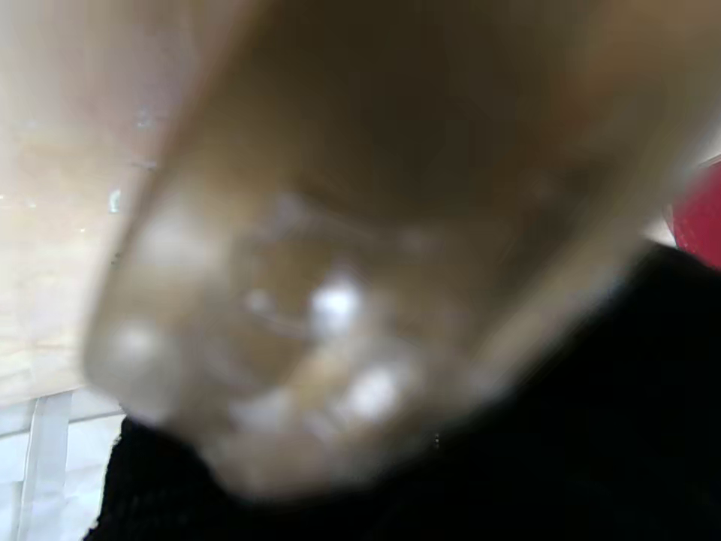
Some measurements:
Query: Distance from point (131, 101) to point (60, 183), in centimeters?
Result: ~4.0 cm.
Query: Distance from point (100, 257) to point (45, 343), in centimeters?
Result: ~12.3 cm.
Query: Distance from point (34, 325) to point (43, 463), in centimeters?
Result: ~29.0 cm.
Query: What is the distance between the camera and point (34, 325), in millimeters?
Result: ~204 mm.
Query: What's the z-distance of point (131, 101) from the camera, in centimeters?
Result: ~9.1 cm.
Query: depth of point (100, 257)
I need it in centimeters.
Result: ~15.6 cm.
